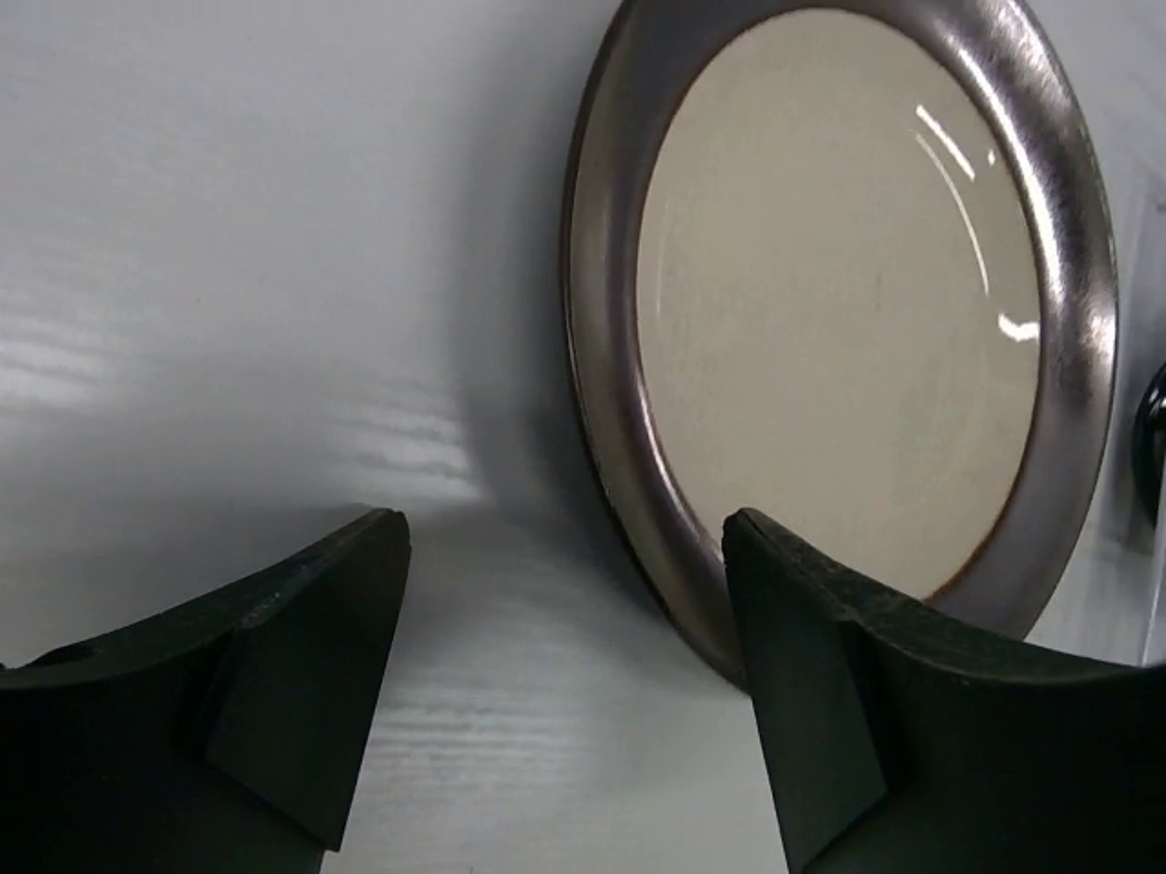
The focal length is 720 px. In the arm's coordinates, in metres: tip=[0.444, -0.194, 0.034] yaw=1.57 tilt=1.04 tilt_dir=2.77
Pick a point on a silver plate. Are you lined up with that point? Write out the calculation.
Silver plate: at (990, 44)
Going straight down, the gripper lands at: (525, 520)
Error right in the picture ≈ 0.142 m
Error up in the picture ≈ 0.139 m
Picture right, in the arm's axes = (cos(yaw), sin(yaw)) = (cos(1.57), sin(1.57)) = (0.001, 1.000)
Picture up, in the arm's axes = (-sin(yaw), cos(yaw)) = (-1.000, 0.001)
Move = error right · picture right + error up · picture up = 0.142 · (0.001, 1.000) + 0.139 · (-1.000, 0.001) = (-0.139, 0.142) m
New position = tip + move = (0.444, -0.194) + (-0.139, 0.142) = (0.305, -0.052) m
Distance to move = √((-0.139)² + 0.142²) = 0.199 m
Lined up (within 0.02 m)? 0.199 ≥ 0.02, so no
